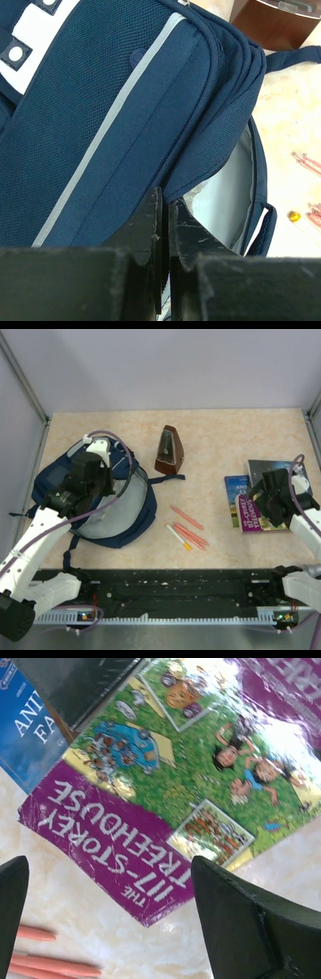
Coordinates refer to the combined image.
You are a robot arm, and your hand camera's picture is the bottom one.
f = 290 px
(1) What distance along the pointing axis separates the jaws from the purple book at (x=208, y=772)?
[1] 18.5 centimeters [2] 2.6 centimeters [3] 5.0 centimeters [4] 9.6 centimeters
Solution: [3]
